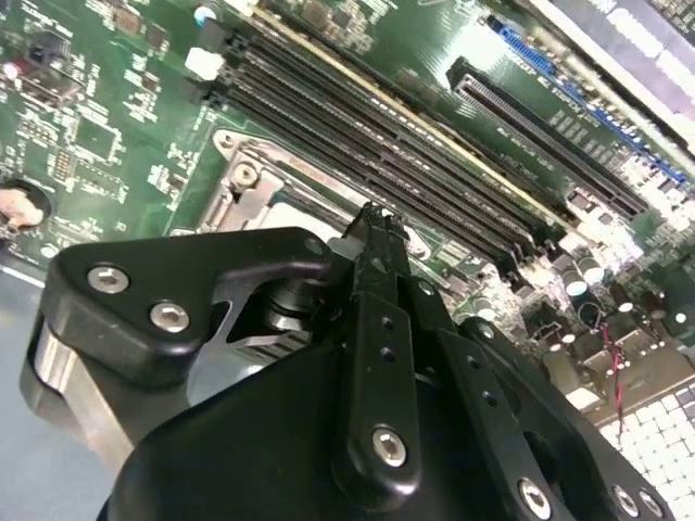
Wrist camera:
* **real distance the socket at (247, 180) to the spot at pixel (597, 186):** 13.2 cm.
* **the spot at pixel (50, 406) / the spot at pixel (568, 261) distance:** 17.0 cm.
* **deeper of the spot at pixel (293, 269) and the socket at (247, 180):** The socket at (247, 180).
* **the spot at pixel (568, 261) distance from lens:** 16.8 cm.
* **nearest to cam (the spot at pixel (621, 218)|the spot at pixel (312, 409)):** The spot at pixel (312, 409).
* **nearer the camera, the spot at pixel (50, 406) or the spot at pixel (597, 186):** The spot at pixel (50, 406).
